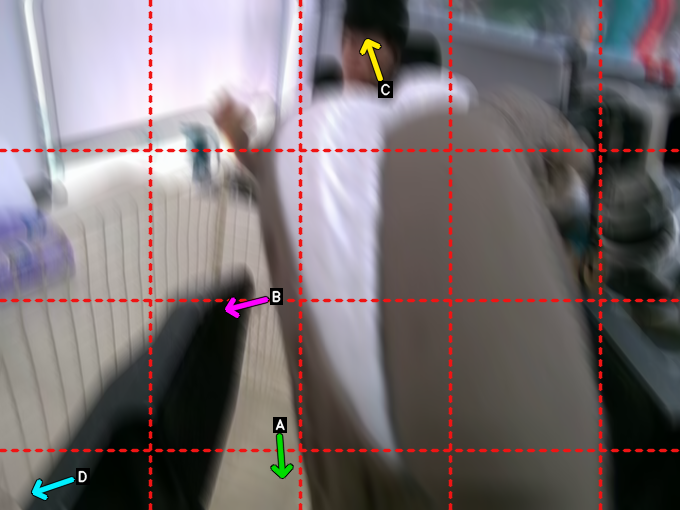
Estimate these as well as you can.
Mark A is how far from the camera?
Mark A sits about 34.3 cm away.
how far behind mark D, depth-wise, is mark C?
It's 88.7 cm deeper.
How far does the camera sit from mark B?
Estimated at 8.5 cm.
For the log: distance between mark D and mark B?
The distance is about 4.0 cm.
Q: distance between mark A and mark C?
89.9 cm or so.
